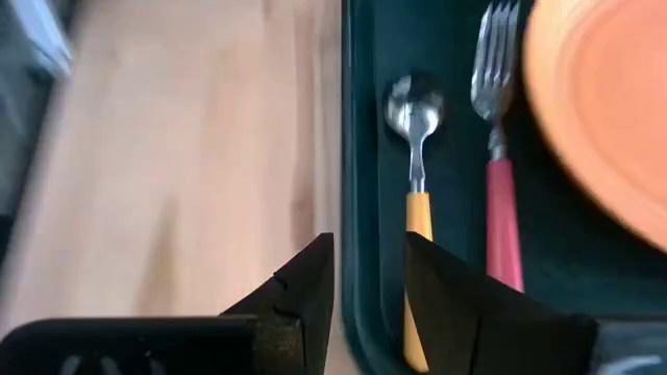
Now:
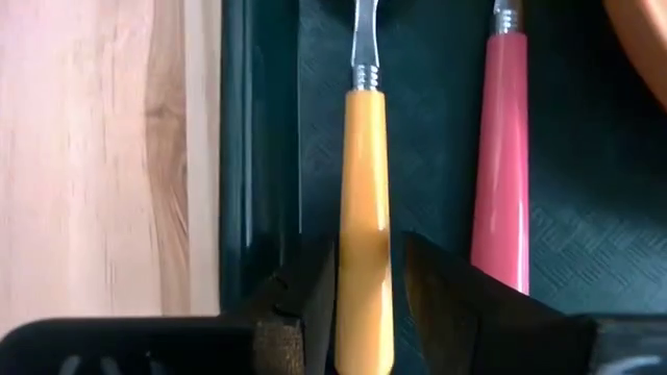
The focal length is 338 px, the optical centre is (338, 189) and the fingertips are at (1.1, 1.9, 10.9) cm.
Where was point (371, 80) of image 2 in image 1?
[421, 187]
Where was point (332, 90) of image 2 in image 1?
[399, 196]
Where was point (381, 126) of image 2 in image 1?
[428, 215]
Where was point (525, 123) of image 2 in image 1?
[514, 209]
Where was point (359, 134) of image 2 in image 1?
[415, 220]
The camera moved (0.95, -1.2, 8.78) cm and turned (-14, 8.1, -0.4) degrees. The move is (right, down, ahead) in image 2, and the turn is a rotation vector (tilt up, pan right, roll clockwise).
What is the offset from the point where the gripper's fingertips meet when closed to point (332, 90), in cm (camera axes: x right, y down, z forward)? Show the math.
In image 1: (399, 196)
Lens distortion: small
Corrected for the turn = (399, 196) rotated by (14, -8.1, 0.4) degrees = (351, 113)
Parallax in y = 113 - 90 = 23 px
Pixels from centre = 113 - 189 = -76 px
Depth = (focal length * move down - pixels from centre * move ahead) / parallax = (338 * (-1.2) - (-76) * 8.78) / 23 = (-405.6 - (-667.28)) / 23 = 261.68 / 23 = 11.4 cm
Right of the camera = (x - centre x) * depth / focal length = (332 - 338) * 11.4 / 338 = -0.2 cm
Down from the camera = (y - centre y) * depth / focal length = (90 - 189) * 11.4 / 338 = -3.3 cm
Offset = (right, down, depth) - fingertips = (-0.2, -3.3, 11.4) - (1.1, 1.9, 10.9) = (-1.3, -5.2, 0.5) cm
Between the fingers? no
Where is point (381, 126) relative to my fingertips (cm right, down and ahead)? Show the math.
In image 1: (428, 215)
Lens distortion: small
Corrected for the turn = (428, 215) rotated by (14, -8.1, 0.4) degrees = (379, 133)
Parallax in y = 133 - 126 = 7 px, too small to triangulate
Depth ≈ 10.9 cm
Right of the camera = (x - centre x) * depth / focal length = (381 - 338) * 10.9 / 338 = 1.4 cm
Down from the camera = (y - centre y) * depth / focal length = (126 - 189) * 10.9 / 338 = -2.0 cm
Offset = (right, down, depth) - fingertips = (1.4, -2.0, 10.9) - (1.1, 1.9, 10.9) = (0.3, -3.9, 0.0) cm
Between the fingers? no
